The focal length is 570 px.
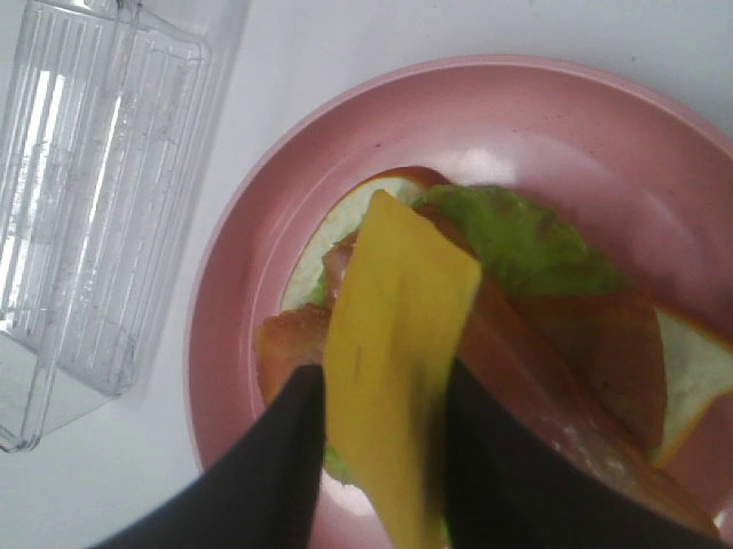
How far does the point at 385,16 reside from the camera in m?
0.212

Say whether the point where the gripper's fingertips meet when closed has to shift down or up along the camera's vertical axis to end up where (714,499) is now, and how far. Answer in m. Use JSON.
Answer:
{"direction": "down", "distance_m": 0.040}

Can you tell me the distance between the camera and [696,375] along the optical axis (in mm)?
154

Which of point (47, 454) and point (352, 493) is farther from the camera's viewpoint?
point (47, 454)

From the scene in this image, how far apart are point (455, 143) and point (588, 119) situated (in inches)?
1.65

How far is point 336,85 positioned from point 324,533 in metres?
0.171

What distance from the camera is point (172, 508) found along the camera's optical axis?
7.0 cm

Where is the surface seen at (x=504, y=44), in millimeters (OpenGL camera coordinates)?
(47, 71, -196)

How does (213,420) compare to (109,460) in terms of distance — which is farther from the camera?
(109,460)

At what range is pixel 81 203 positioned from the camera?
10.94 inches

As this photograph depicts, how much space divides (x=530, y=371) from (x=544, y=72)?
8.3cm

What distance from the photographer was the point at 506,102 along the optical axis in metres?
0.178

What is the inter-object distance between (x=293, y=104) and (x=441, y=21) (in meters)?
0.065

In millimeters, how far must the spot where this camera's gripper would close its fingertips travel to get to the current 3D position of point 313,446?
20

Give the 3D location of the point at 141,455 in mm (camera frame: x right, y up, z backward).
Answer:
(-105, -94, -268)

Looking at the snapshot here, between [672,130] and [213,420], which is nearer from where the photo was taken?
[672,130]

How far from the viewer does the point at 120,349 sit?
10.61 inches

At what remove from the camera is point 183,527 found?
6.5cm

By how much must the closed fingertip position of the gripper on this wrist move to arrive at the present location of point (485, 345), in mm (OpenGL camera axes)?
(33, 5, -41)

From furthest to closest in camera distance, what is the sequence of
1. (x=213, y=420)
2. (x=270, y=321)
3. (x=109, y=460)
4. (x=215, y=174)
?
(x=109, y=460)
(x=215, y=174)
(x=213, y=420)
(x=270, y=321)

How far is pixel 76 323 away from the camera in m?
0.281

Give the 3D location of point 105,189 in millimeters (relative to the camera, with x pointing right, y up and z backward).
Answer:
(-122, 30, -270)

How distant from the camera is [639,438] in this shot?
151 millimetres

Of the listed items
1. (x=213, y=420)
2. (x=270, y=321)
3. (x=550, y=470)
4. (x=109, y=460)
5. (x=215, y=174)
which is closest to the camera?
(x=550, y=470)

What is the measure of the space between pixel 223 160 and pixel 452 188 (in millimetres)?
112

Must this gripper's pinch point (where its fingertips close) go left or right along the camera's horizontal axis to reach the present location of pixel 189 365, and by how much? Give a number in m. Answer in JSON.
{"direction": "left", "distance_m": 0.066}

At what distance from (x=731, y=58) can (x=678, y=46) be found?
0.049 feet
